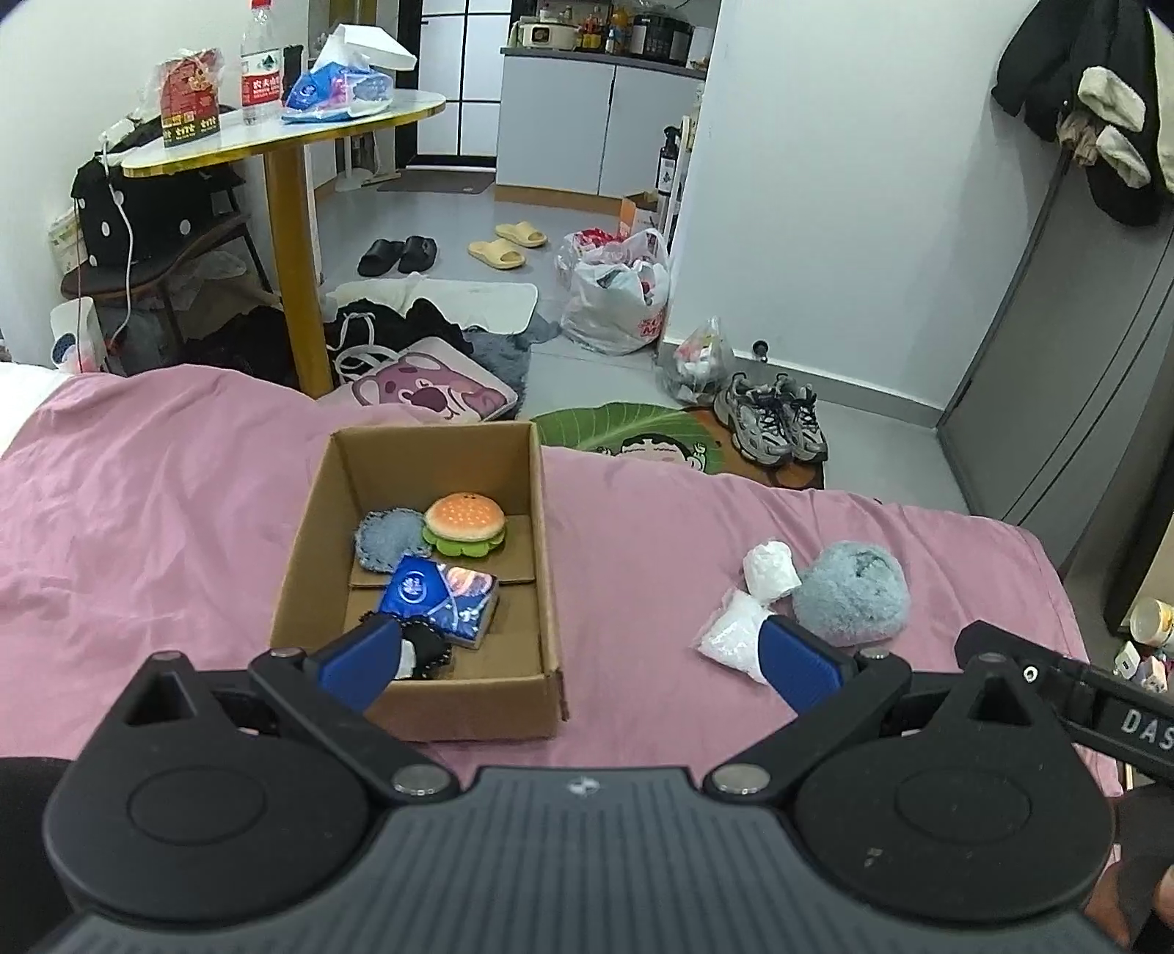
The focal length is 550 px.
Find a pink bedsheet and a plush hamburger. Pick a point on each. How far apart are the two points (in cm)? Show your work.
Pink bedsheet: pixel (152, 494), depth ≈ 37.0 cm
Plush hamburger: pixel (462, 525), depth ≈ 35.5 cm
Difference across the image ≈ 29.7 cm
Depth difference = 37.0 − 35.5 = 1.5 cm
Total distance = √(difference across the image² + depth difference²) = √(29.7² + 1.5²) = 29.7 cm
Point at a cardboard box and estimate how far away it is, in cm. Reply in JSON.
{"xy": [499, 690], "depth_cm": 22.2}
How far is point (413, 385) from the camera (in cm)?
100.8
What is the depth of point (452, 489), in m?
0.376
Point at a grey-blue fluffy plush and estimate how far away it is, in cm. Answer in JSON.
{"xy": [853, 594], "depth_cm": 32.3}
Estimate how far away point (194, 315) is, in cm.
105.9
